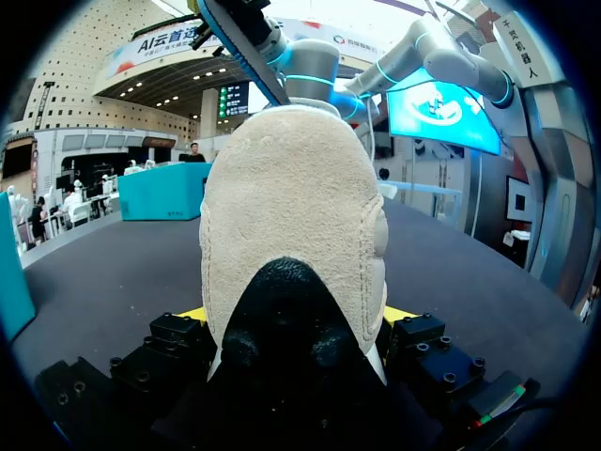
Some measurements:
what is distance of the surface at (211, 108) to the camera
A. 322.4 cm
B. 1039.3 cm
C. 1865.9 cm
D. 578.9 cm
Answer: D.
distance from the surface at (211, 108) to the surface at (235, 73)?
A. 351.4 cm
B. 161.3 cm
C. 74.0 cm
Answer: B.
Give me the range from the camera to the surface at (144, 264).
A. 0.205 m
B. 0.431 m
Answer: A.
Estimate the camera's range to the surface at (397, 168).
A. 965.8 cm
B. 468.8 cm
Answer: B.
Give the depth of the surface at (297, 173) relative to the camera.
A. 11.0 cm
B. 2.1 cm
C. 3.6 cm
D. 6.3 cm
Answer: D.
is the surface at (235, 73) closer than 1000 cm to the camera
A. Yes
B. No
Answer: A.
